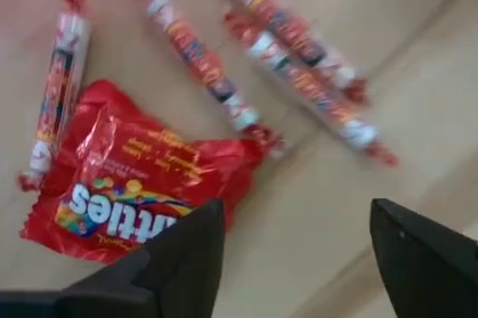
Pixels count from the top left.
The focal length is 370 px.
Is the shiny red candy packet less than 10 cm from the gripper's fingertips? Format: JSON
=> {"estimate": true}
